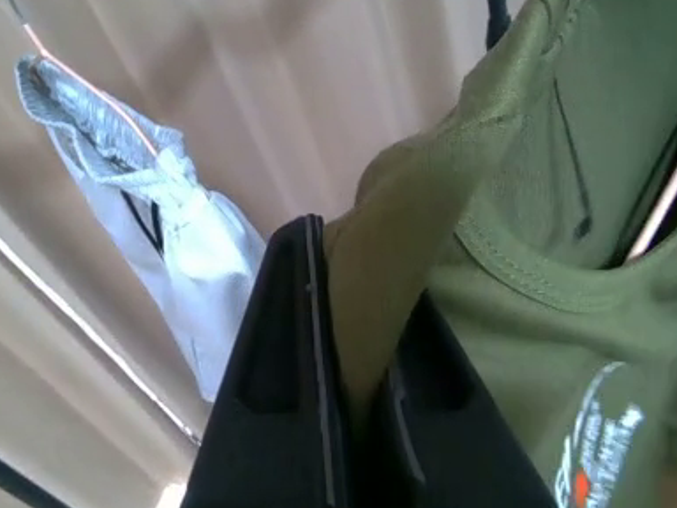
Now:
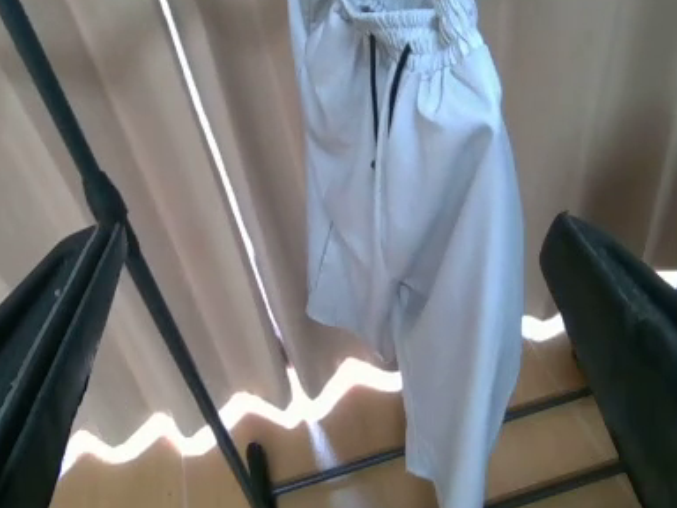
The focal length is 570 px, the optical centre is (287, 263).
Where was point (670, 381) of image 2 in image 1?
on the gripper
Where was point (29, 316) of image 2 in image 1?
on the gripper
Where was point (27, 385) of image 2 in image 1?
on the gripper
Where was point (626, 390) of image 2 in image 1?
on the gripper
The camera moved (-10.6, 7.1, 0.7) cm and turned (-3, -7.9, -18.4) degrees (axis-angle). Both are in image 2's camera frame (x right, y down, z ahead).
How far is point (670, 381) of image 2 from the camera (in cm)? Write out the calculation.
Match in image 1: it moves with the camera, so can't triangulate
Depth ≈ 10.9 cm
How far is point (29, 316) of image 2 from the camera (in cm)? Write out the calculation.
Match in image 1: it moves with the camera, so can't triangulate
Depth ≈ 12.2 cm
